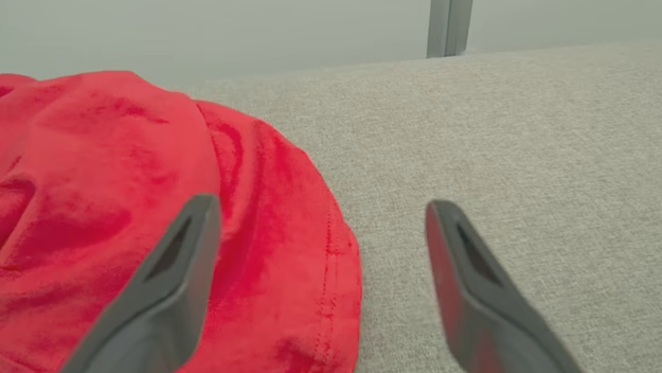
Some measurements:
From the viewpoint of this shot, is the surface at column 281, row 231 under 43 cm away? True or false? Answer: true
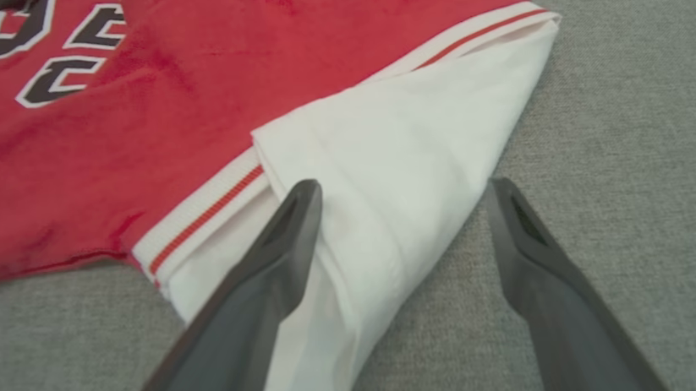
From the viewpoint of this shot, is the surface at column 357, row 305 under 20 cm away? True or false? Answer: true
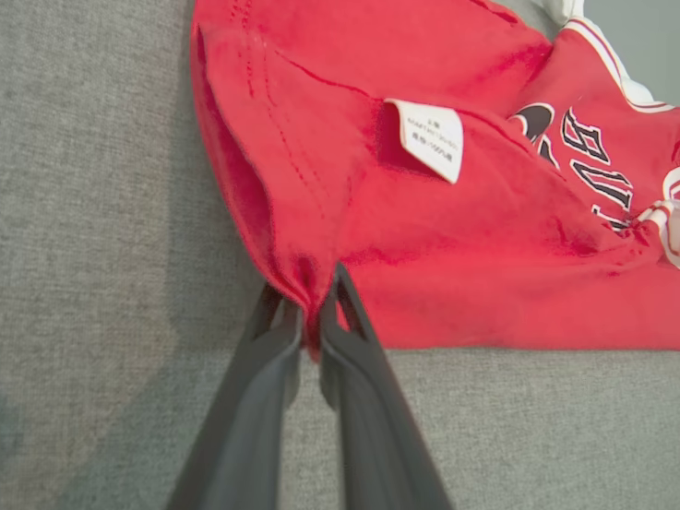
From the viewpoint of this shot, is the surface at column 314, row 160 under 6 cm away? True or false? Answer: false
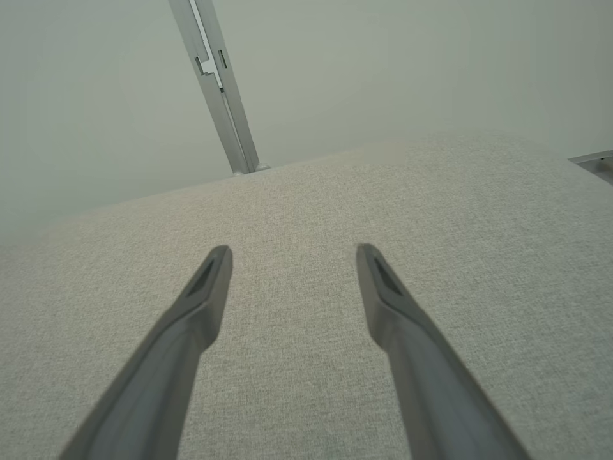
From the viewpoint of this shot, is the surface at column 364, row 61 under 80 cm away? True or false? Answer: true
